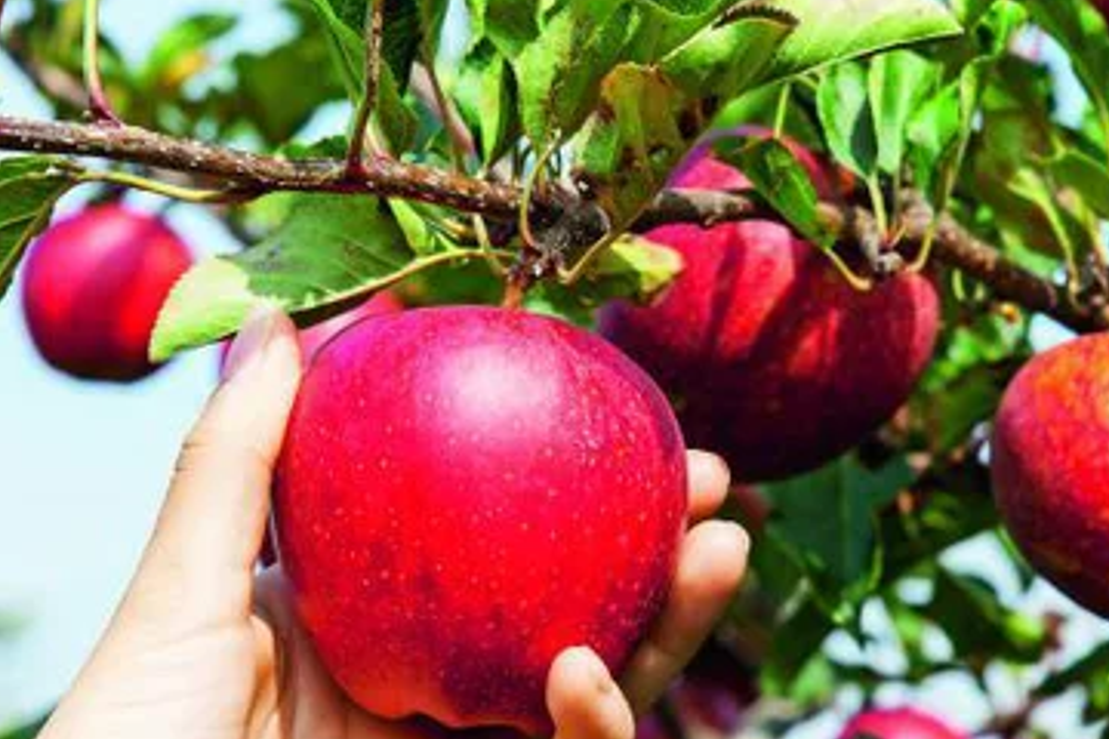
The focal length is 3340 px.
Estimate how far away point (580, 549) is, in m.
0.612
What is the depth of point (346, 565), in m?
0.618
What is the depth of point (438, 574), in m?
0.609
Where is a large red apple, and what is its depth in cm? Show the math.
Pixel: (475, 509)
Edges: (358, 703), (580, 331)
Apparent size = √((580 − 358)² + (703 − 331)²) = 433 px
Physical size ≈ 8.0 cm
Depth = focal length × physical size ÷ apparent size = 3340 × 8.0 ÷ 433 = 61.7 cm
